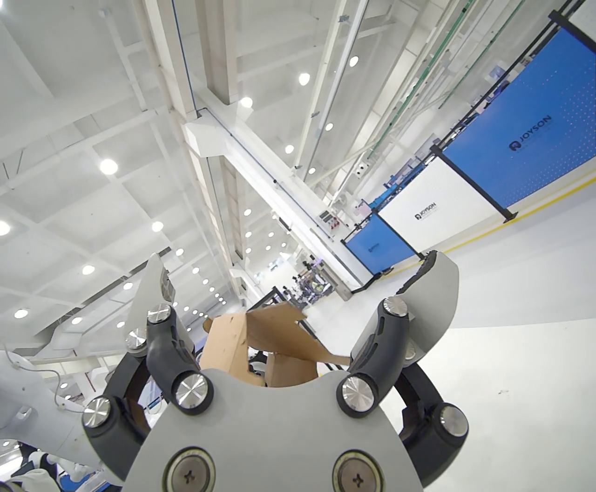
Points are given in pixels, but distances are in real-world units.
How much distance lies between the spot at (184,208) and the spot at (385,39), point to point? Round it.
~17 feet
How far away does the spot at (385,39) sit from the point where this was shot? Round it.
~13 feet
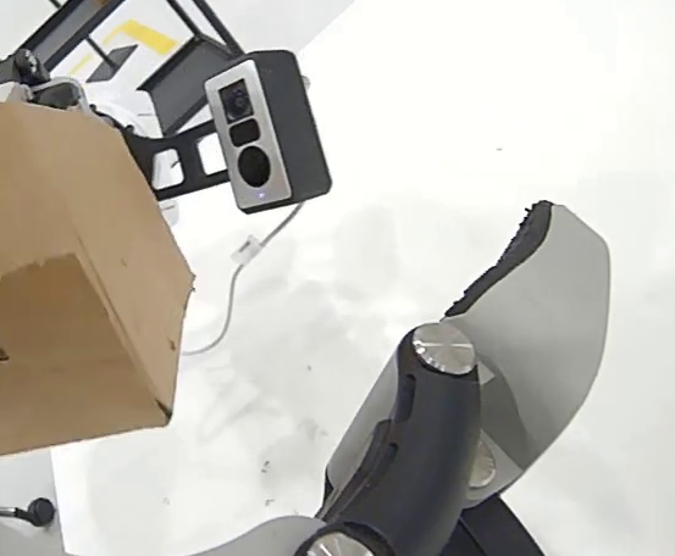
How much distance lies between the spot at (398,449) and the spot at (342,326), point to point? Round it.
~1 foot
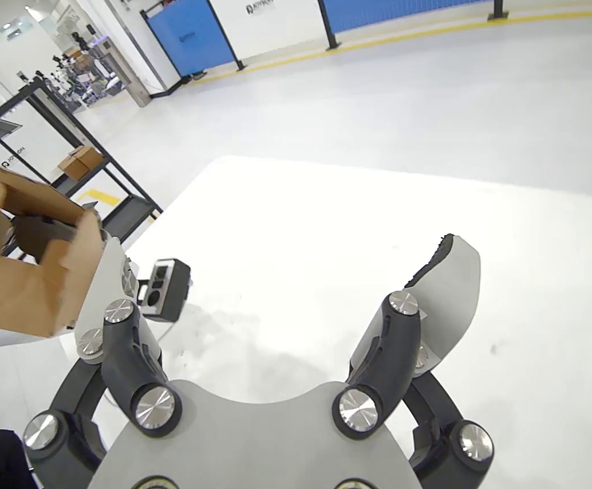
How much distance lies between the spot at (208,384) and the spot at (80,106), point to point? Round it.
~19 feet
